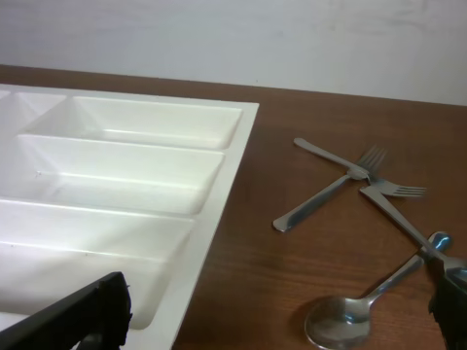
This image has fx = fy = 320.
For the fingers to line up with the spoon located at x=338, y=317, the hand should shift 4.4 cm to the right.
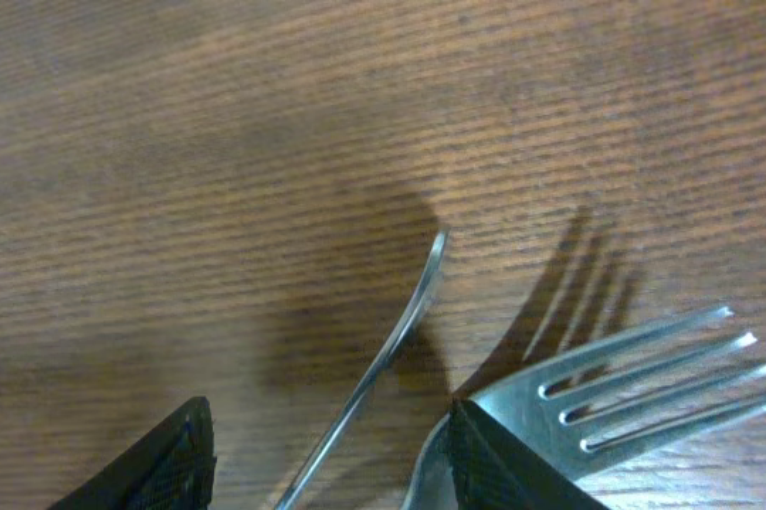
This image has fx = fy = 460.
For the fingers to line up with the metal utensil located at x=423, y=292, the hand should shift 2.1 cm to the right.
